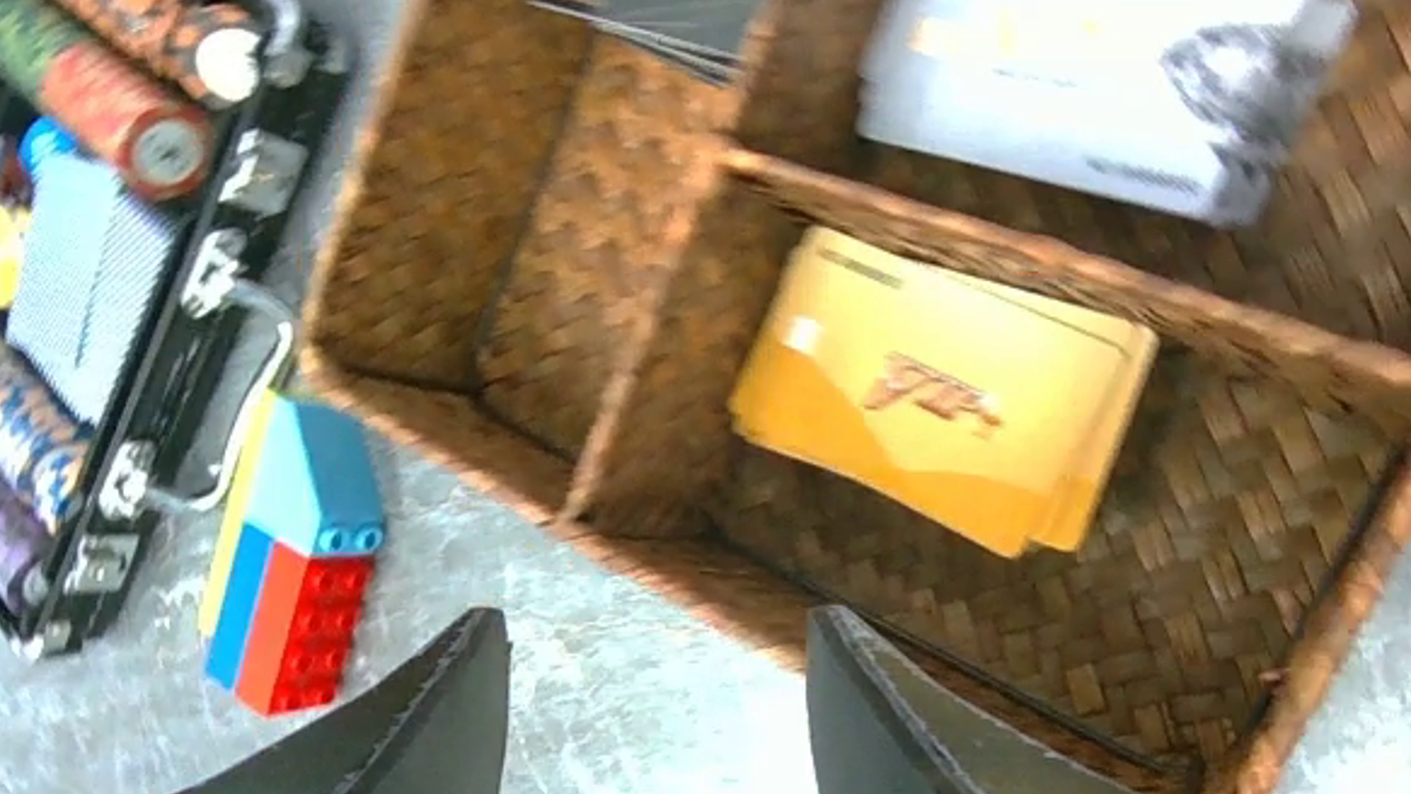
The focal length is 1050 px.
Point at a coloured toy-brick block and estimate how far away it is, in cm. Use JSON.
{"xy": [311, 504], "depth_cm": 36.8}
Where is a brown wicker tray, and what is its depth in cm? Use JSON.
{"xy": [582, 199], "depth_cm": 34.5}
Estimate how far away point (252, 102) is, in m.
0.375
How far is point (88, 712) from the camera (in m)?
0.489
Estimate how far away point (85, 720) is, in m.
0.490
